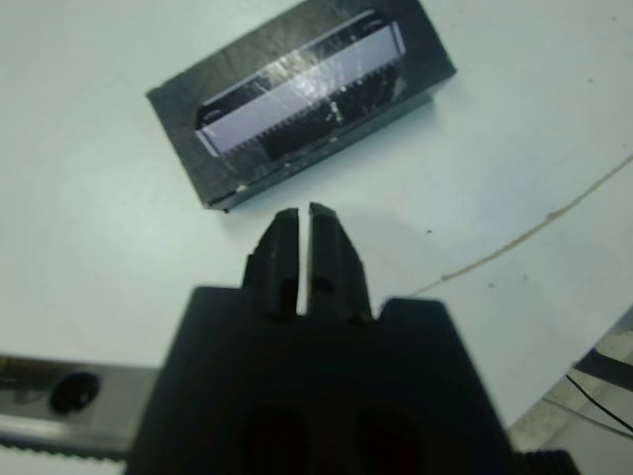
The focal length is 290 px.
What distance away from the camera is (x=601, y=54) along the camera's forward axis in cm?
12.8

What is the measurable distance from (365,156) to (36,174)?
0.559 feet

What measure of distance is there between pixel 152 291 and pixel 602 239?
222mm

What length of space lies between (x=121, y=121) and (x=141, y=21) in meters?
0.050

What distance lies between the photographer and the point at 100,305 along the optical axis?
0.154m

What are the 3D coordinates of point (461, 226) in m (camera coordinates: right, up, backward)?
(0.077, 0.006, -0.138)

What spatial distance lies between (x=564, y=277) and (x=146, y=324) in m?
0.208

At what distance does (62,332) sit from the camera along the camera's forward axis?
0.157 metres

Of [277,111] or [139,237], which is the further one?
[139,237]

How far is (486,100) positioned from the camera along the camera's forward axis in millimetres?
133

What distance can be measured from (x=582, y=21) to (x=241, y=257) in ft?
0.643

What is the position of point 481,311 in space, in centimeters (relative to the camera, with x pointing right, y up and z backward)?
(8.8, -3.5, -14.1)

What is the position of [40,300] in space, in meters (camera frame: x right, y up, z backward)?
(-0.141, -0.033, -0.156)

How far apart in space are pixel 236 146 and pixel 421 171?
0.280 ft

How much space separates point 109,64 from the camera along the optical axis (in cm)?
14.4

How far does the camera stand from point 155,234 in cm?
14.9

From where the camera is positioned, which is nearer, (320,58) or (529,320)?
(320,58)

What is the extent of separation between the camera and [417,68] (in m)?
0.111

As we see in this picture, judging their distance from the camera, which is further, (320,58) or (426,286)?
(426,286)

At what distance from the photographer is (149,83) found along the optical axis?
14.4cm

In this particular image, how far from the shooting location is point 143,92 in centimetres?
14.4
